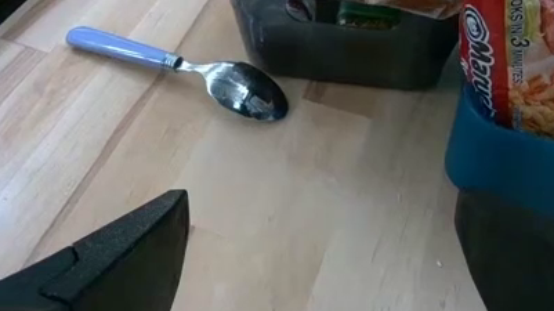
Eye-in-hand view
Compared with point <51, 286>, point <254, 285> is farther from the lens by 5.9 inches.
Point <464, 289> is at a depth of 8.1 inches.
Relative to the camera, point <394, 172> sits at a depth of 9.4 inches.
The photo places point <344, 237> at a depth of 8.8 inches.
